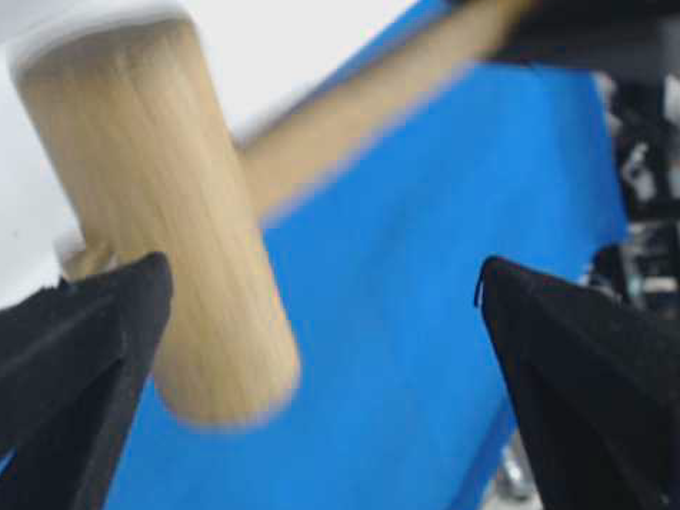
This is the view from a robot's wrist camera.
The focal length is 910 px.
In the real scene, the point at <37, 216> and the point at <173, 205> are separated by 155 millimetres, point to point.
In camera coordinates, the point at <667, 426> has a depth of 92 millimetres.
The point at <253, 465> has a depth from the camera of 417 millimetres.
